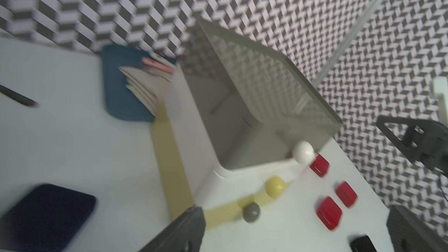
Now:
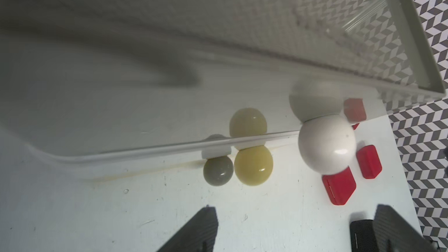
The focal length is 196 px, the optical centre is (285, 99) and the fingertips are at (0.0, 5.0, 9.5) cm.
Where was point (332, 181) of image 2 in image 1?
[323, 211]
